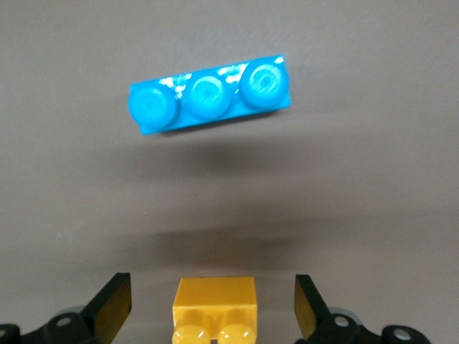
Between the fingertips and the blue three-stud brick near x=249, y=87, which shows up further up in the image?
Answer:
the blue three-stud brick near x=249, y=87
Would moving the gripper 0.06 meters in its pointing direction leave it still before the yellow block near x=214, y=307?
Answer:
no
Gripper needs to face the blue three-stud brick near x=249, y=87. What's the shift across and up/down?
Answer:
right: 0.020 meters, up: 0.111 meters
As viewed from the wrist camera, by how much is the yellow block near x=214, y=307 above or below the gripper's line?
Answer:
down: 0.039 meters
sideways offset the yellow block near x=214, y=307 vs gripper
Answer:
left: 0.003 meters
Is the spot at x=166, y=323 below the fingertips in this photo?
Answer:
yes
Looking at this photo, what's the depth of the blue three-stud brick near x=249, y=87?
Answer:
~0.154 meters
